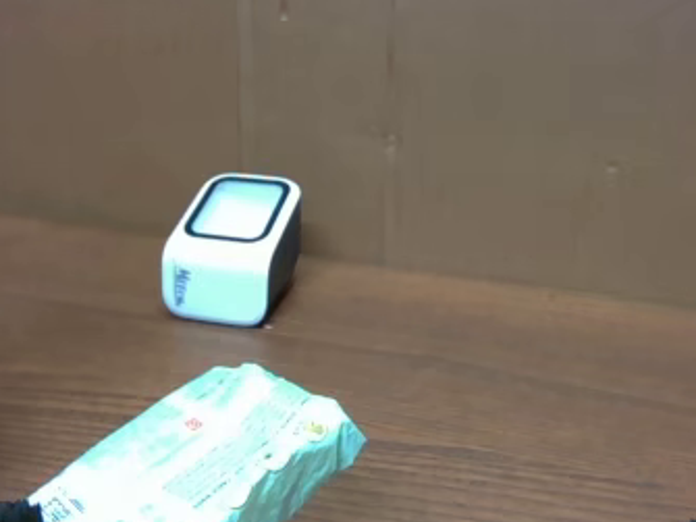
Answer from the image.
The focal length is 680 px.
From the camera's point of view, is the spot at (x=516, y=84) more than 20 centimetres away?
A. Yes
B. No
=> A. Yes
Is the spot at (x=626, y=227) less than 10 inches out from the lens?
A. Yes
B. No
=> B. No
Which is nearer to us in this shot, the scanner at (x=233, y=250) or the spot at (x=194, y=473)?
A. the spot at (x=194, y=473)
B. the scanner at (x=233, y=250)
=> A. the spot at (x=194, y=473)
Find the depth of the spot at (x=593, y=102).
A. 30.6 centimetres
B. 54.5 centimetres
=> B. 54.5 centimetres
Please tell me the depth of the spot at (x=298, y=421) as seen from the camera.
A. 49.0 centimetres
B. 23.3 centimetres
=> B. 23.3 centimetres
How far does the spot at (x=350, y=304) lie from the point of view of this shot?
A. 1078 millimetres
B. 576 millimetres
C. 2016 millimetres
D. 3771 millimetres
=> B. 576 millimetres
